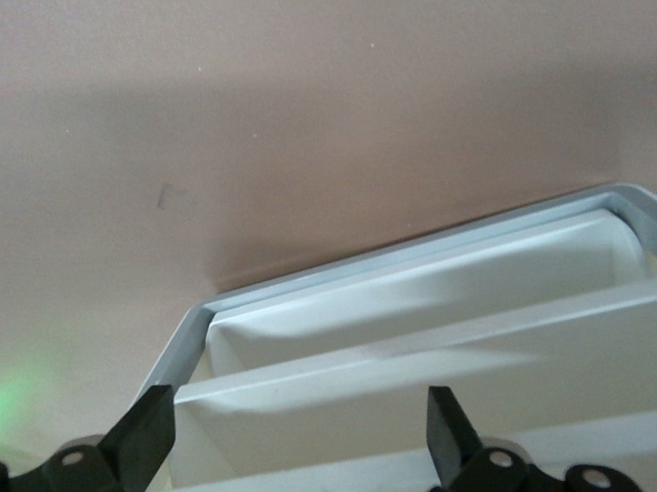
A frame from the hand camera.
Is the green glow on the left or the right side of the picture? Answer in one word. Left
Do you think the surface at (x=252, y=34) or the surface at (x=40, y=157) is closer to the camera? I'd say the surface at (x=252, y=34).
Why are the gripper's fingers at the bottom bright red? They aren't red; the gripper's fingers are black.
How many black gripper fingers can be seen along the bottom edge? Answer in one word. Two
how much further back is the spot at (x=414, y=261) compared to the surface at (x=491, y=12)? Depth difference is 0.050 m.
